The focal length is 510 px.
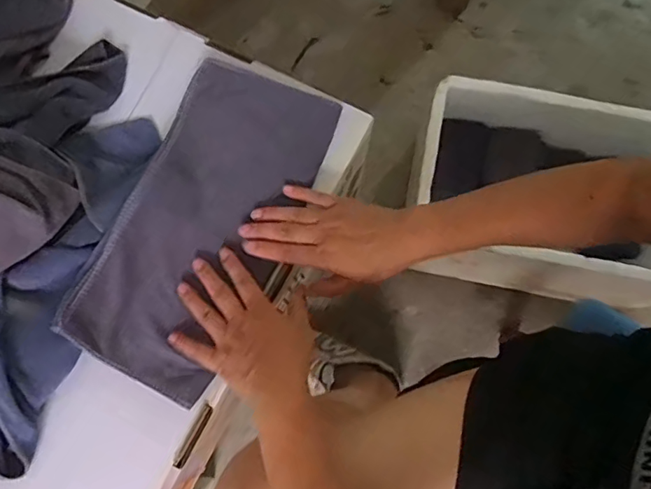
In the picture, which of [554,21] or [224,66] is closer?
[224,66]

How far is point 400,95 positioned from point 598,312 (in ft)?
1.871

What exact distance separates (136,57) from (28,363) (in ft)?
1.130

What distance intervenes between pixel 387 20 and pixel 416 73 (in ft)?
0.417

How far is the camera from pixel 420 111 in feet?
3.316

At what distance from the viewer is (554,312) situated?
858 millimetres

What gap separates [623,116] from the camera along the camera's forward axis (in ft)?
2.470

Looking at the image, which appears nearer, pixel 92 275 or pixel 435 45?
pixel 92 275

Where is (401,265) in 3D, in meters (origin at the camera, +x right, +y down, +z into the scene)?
(0.071, 0.019, 0.481)

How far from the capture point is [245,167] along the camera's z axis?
555 mm

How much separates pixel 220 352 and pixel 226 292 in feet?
0.198

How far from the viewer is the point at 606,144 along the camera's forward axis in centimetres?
81.8

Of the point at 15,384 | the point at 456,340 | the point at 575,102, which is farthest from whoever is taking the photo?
the point at 456,340

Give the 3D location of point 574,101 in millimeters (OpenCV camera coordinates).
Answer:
(366, -210, 754)

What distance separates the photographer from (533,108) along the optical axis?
0.780 m

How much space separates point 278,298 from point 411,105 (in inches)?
23.96

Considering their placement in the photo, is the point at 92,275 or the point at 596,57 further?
the point at 596,57

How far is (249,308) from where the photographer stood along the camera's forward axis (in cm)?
47.3

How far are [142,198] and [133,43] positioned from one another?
0.197 m

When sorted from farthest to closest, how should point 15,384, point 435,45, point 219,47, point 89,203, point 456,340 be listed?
point 435,45 → point 456,340 → point 219,47 → point 89,203 → point 15,384

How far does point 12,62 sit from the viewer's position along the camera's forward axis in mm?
554

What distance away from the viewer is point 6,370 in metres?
0.473

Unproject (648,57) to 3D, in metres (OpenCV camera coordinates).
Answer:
(0.643, -0.373, 1.020)
